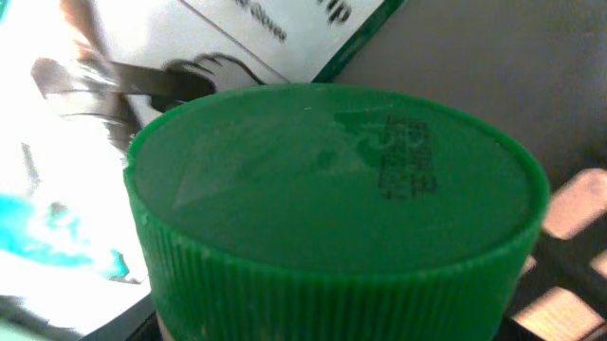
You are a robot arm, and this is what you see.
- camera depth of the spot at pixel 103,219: 8.6 cm
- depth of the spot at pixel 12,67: 6.5 cm
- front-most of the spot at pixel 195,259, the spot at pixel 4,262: The spot at pixel 195,259
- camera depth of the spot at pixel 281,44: 7.4 cm
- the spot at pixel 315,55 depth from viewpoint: 7.7 cm
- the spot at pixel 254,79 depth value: 7.6 cm
